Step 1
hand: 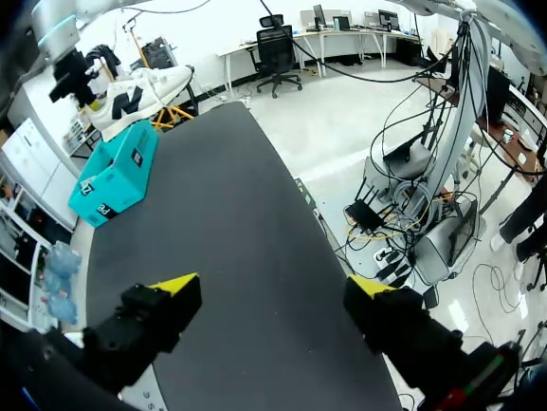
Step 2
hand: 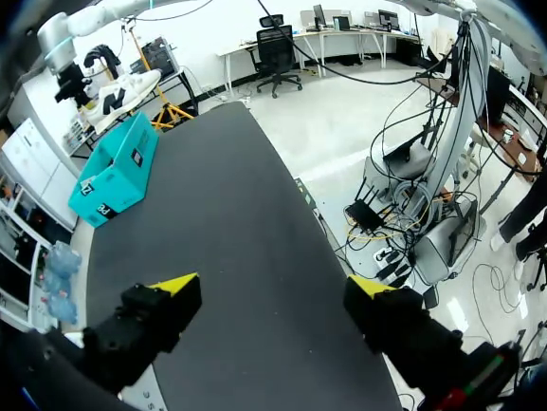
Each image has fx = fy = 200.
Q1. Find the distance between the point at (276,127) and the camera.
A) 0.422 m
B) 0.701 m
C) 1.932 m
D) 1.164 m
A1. C) 1.932 m

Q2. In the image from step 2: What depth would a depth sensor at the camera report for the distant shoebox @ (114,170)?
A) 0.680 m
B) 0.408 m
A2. B) 0.408 m

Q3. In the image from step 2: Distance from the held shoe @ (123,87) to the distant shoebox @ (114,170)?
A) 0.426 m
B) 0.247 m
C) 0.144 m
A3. B) 0.247 m

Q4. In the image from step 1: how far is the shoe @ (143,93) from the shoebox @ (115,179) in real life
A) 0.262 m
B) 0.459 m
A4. A) 0.262 m

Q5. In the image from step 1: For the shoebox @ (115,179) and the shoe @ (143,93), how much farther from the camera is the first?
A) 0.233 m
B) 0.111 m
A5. B) 0.111 m

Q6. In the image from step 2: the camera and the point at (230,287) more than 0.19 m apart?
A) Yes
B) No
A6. A) Yes

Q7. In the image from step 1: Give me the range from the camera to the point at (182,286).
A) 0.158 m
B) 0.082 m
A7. B) 0.082 m

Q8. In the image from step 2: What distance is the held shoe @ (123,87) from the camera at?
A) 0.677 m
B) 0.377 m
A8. B) 0.377 m

